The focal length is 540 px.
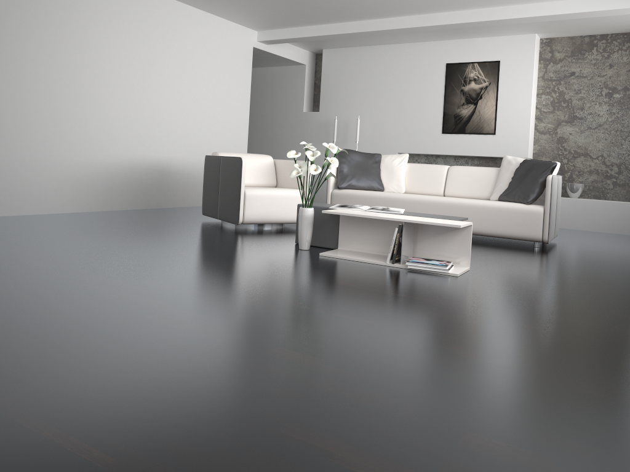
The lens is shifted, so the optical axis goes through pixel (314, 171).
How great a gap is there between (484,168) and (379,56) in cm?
319

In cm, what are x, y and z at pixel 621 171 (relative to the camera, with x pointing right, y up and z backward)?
(383, 0, -677)

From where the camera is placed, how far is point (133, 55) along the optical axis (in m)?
6.02

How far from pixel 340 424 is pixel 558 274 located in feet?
8.94

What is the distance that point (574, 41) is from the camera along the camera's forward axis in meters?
7.09

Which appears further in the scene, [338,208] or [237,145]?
[237,145]

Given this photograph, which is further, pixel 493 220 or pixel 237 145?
pixel 237 145

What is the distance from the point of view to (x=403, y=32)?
22.5ft

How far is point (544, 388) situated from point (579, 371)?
24cm

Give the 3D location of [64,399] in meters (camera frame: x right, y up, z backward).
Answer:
(-0.64, -0.59, -1.38)

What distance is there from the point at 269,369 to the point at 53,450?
66 cm

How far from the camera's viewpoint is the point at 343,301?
254 cm

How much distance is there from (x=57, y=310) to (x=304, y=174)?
201 cm

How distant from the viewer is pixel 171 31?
21.2ft

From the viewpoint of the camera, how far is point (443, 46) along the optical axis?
7.73 metres

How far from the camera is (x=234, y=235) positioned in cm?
452

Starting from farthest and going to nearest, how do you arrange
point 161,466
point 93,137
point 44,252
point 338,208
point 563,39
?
1. point 563,39
2. point 93,137
3. point 338,208
4. point 44,252
5. point 161,466

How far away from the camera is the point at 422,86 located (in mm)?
7877

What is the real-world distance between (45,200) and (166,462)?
4.72 m

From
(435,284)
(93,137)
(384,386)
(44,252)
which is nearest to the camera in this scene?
(384,386)

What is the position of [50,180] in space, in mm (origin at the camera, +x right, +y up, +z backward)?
(-2577, -91, -5270)

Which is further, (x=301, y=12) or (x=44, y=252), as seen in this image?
(x=301, y=12)

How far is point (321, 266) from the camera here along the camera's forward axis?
133 inches
